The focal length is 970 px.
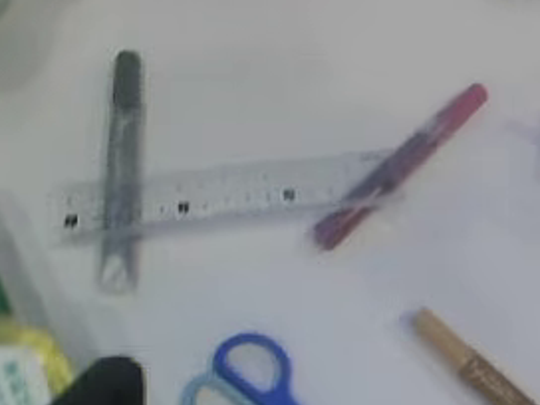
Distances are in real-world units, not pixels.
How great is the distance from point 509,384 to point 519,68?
190mm

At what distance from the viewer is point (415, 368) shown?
0.439 m

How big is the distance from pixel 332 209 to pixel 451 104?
9.1cm

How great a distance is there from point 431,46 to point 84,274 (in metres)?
0.226

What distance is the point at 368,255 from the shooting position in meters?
0.466

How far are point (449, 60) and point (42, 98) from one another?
0.216 m

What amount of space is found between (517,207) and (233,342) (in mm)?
161

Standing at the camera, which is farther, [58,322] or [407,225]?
[407,225]

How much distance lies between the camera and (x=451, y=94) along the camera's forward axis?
518 mm

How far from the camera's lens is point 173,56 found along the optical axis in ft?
1.686

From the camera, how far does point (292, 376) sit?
0.432 meters

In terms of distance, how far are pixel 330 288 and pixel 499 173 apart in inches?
4.43

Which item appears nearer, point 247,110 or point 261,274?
point 261,274

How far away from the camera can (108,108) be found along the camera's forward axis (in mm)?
494

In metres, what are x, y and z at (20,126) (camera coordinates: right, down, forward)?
(-0.120, -0.037, 0.485)

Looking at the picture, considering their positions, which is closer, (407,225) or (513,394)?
(513,394)

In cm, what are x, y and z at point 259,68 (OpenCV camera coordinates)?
(-0.6, -7.1, 51.5)

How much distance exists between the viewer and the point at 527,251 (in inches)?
18.65

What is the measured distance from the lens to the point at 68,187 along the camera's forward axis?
0.470 m

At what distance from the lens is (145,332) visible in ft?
1.434

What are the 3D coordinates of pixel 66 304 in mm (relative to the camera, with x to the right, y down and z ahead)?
(-89, 45, 441)
